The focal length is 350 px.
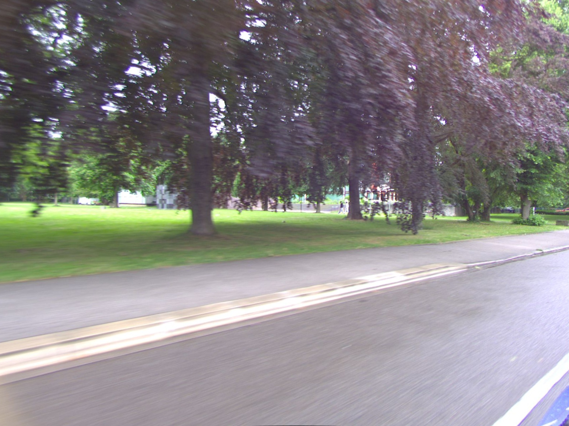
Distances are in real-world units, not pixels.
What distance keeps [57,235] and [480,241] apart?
16.7m

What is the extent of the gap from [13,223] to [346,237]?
1594 centimetres

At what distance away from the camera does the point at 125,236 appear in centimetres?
1228

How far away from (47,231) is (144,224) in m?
4.39

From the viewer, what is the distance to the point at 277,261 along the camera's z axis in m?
8.14

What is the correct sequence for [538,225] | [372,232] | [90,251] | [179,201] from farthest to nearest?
[538,225]
[179,201]
[372,232]
[90,251]

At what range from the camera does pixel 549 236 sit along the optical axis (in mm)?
18628

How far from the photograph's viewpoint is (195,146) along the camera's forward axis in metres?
11.7

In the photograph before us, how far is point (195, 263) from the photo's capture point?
7.63 m

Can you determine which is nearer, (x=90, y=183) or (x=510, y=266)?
(x=510, y=266)

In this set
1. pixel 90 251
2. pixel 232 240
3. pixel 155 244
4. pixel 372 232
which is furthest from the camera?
pixel 372 232

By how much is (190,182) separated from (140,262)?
485 cm

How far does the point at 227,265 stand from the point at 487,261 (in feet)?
23.5

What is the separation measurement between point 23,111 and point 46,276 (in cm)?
332

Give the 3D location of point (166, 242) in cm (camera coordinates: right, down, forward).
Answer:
(-350, 84, 1067)

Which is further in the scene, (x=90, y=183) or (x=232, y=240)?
(x=90, y=183)

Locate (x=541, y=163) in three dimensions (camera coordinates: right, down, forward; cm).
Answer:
(1958, -365, 2617)

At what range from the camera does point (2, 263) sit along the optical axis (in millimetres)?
7162

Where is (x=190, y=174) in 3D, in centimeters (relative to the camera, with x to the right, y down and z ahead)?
(-314, -124, 1193)

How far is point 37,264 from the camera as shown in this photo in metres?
7.08

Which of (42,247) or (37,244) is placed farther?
(37,244)

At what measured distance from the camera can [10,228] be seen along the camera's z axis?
49.6 ft

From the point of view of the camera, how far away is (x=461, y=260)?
953cm
